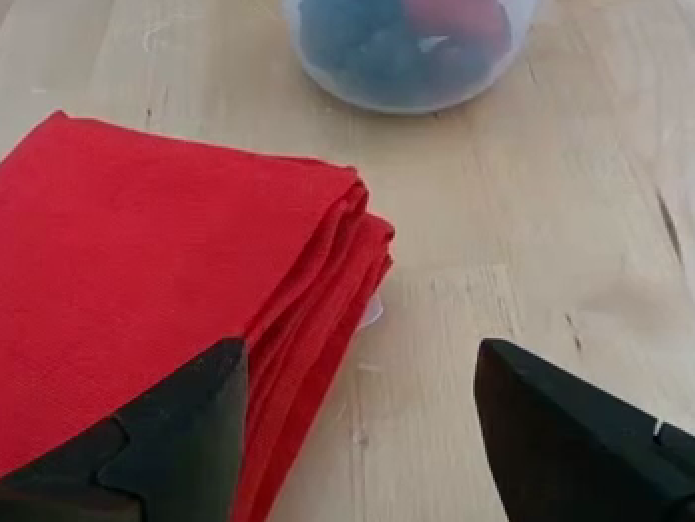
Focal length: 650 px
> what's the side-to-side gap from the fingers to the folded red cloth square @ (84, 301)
left by 61 mm
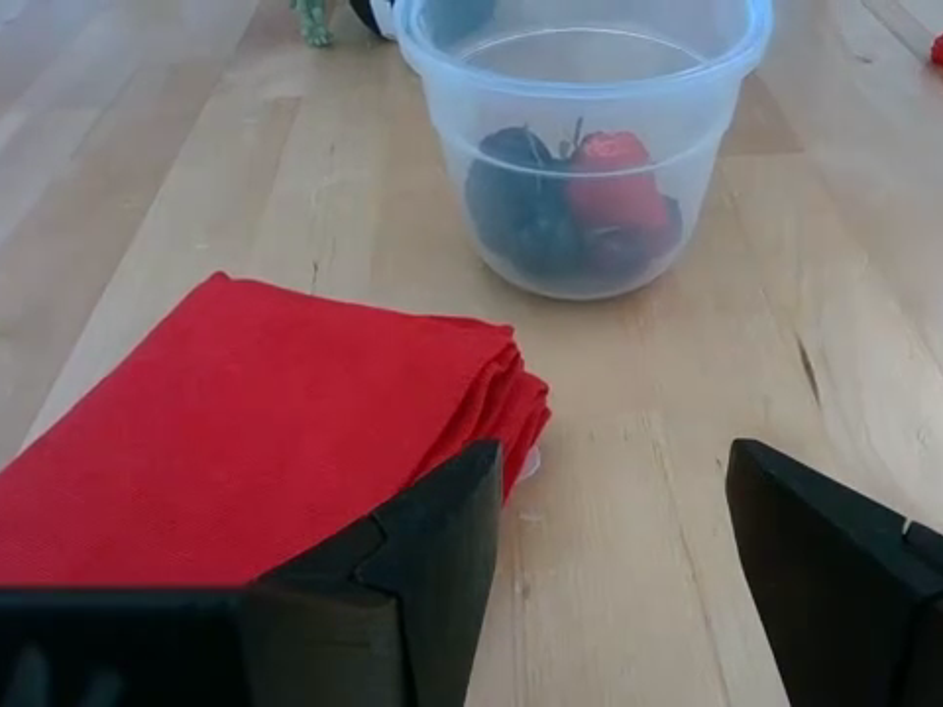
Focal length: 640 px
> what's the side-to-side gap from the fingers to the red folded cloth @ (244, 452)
left by 83 mm
